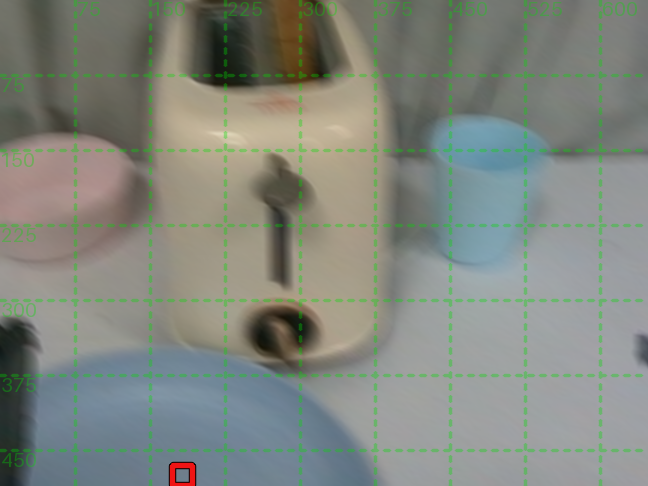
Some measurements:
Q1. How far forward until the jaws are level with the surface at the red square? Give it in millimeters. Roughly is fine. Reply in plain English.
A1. About 165 millimetres along the axis.

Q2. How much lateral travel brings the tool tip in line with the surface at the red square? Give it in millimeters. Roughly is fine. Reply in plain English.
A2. Around 41 millimetres to the left.

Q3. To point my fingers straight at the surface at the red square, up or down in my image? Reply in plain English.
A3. Should be down.

